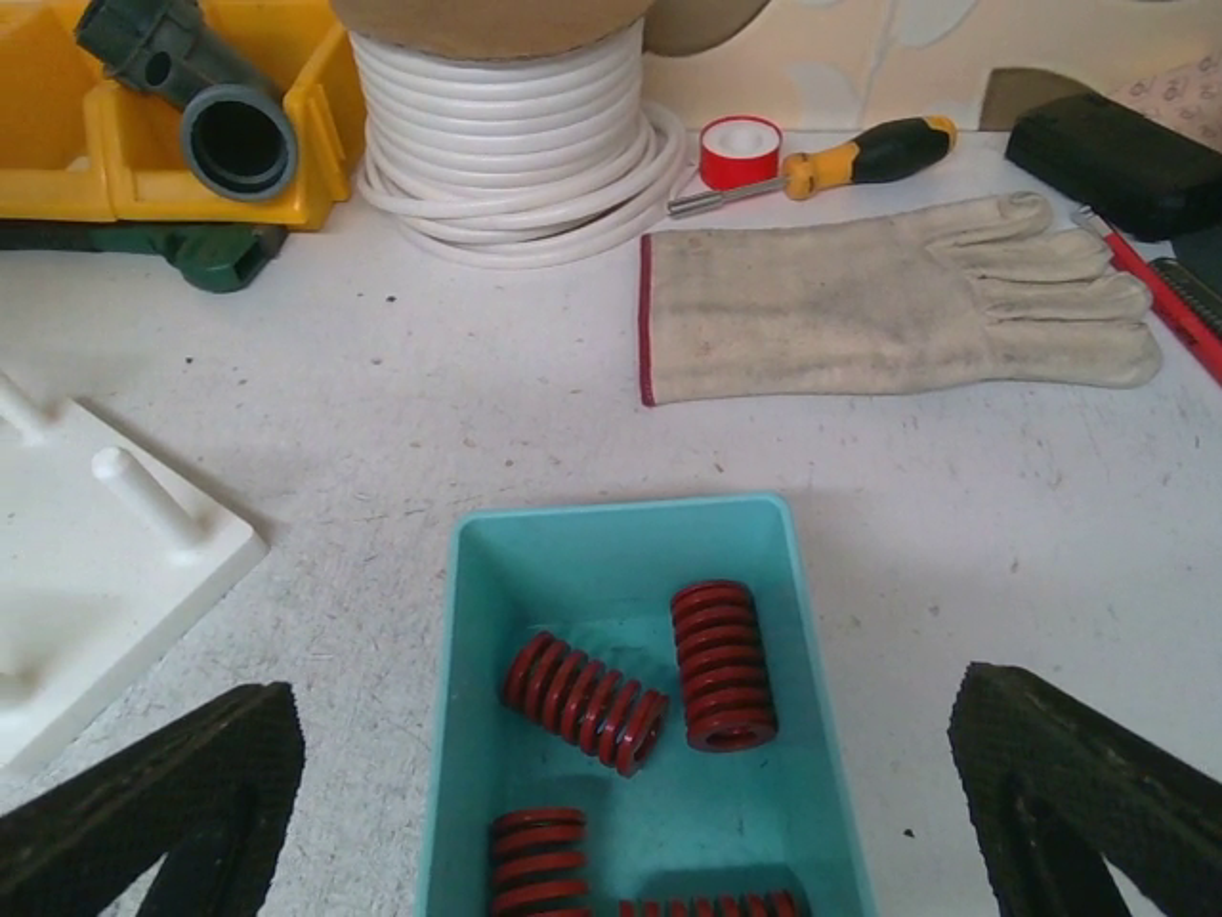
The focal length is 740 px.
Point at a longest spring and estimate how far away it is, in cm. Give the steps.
Position in the image: (537, 858)
Edge pixels: (493, 862), (585, 862)
Span in pixels = 585 - 493 = 92 px
Actual span ~ 2.8 cm
Depth = focal length * actual span / span in pixels = 740 * 2.8 / 92 = 22.5 cm
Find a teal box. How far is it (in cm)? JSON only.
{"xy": [757, 820], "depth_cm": 24.2}
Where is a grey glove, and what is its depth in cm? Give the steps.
Position in the image: (957, 295)
Edge pixels: (643, 305), (1144, 287)
Span in pixels = sqrt((1144 - 643)**2 + (305 - 287)**2) = 501 px
Actual span ~ 24.4 cm
Depth = focal length * actual span / span in pixels = 740 * 24.4 / 501 = 36.0 cm
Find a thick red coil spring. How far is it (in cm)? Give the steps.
Position in the image: (558, 686)
Edge pixels: (565, 737), (604, 665)
Span in pixels = sqrt((604 - 565)**2 + (737 - 665)**2) = 82 px
Actual span ~ 2.7 cm
Depth = focal length * actual span / span in pixels = 740 * 2.7 / 82 = 24.4 cm
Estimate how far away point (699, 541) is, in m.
0.252
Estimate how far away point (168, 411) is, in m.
0.370
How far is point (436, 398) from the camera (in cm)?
36.7
